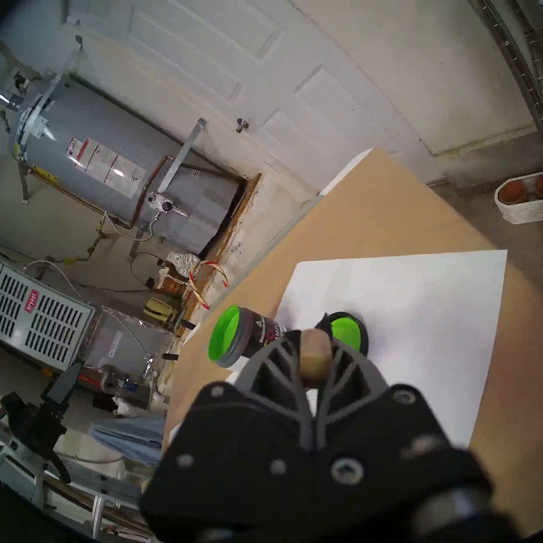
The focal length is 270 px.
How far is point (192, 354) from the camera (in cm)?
56.7
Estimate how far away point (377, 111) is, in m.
1.040
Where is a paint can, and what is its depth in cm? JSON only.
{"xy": [242, 331], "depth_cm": 27.9}
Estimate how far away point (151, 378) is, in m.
1.458
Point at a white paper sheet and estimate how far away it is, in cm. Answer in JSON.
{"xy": [427, 310], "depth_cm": 20.7}
